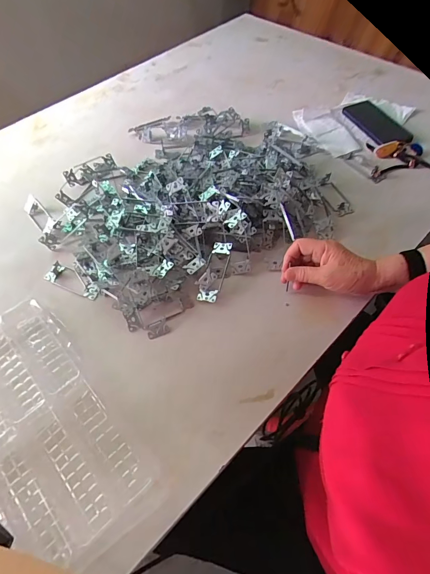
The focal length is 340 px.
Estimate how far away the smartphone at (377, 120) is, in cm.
74.7
